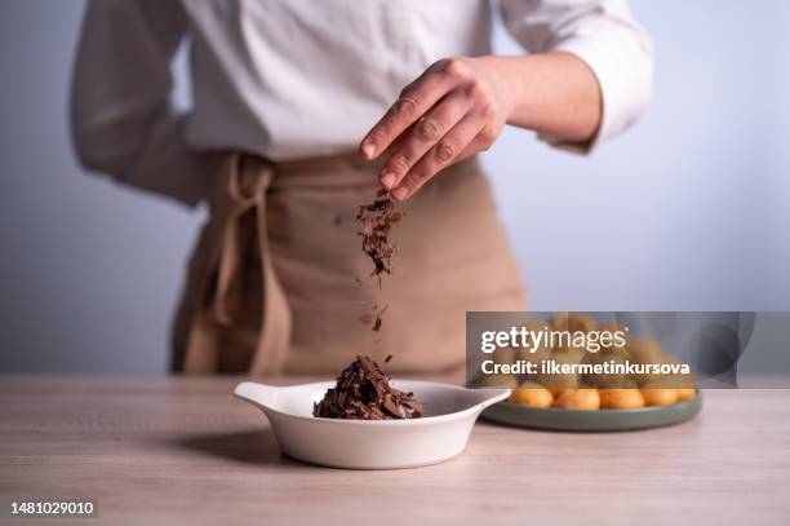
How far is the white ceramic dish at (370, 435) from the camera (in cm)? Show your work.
Edge pixels: (233, 392), (509, 392)
Real span ≈ 26.3 cm
Apparent span = 509 − 233 = 276 px
Focal length ≈ 960 px
Depth = focal length × real span ÷ apparent span = 960 × 26.3 ÷ 276 = 91.5 cm
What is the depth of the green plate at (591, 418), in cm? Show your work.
Edge pixels: (481, 416), (701, 408)
Real span ≈ 24.8 cm
Apparent span = √((701 − 481)² + (416 − 408)²) = 220 px
Depth = focal length × real span ÷ apparent span = 960 × 24.8 ÷ 220 = 108.2 cm
